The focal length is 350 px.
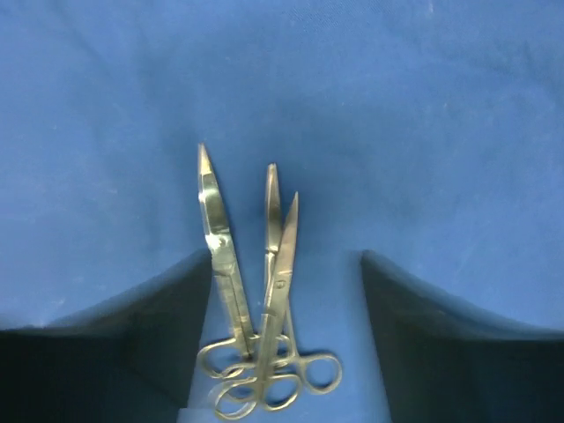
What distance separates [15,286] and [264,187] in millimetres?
139

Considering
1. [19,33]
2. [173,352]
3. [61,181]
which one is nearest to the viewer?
[173,352]

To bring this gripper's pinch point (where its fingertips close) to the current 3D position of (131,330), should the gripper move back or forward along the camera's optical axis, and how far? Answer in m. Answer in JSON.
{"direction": "back", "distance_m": 0.076}

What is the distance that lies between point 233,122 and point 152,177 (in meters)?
0.05

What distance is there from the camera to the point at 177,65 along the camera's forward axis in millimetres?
148

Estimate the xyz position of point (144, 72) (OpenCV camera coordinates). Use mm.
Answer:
(-62, -62, 148)

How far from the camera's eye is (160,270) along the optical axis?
180 millimetres

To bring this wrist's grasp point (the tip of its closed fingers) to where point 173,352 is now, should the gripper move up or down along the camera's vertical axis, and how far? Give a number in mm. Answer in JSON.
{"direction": "down", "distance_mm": 21}

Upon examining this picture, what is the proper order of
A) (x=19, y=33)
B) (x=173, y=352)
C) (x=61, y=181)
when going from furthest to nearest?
1. (x=61, y=181)
2. (x=19, y=33)
3. (x=173, y=352)

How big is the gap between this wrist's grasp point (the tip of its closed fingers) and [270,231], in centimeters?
3.0

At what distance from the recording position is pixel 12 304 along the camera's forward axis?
0.18 m

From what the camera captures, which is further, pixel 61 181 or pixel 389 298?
pixel 61 181

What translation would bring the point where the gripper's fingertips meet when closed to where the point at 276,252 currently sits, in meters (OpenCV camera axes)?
(-0.005, 0.000, 0.031)

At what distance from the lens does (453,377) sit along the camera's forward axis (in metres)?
0.07

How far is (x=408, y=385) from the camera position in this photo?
0.09 m

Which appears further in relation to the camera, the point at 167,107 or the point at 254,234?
the point at 254,234

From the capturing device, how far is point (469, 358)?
0.06 meters

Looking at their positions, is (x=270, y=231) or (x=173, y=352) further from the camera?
(x=270, y=231)

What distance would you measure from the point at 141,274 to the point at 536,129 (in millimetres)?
211

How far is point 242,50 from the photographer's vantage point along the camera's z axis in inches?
5.82

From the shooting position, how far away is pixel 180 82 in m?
0.15

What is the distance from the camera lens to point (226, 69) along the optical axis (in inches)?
5.89

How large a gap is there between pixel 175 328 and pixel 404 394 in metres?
0.07

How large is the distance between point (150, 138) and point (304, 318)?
0.12 metres

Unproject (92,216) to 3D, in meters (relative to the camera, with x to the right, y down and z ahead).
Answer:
(-0.095, 0.000, 0.167)

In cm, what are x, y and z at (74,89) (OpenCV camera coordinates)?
(-9.3, -5.5, 14.8)

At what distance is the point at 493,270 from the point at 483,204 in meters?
0.04
